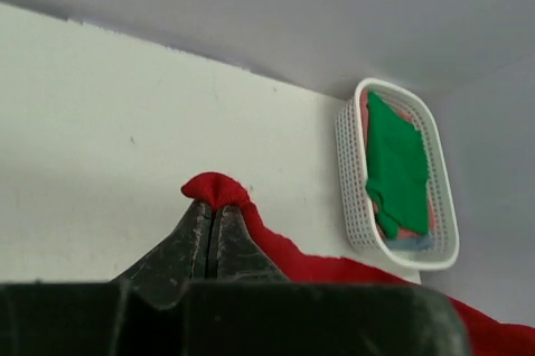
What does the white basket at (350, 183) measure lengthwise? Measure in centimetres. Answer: I make the white basket at (350, 183) about 35.7 centimeters.
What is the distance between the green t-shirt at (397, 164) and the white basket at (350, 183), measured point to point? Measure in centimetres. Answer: Best guess: 12.1 centimeters.
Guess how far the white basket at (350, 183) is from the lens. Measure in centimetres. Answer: Around 78.4 centimeters.
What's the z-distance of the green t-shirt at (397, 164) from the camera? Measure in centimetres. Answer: Around 83.5 centimeters.
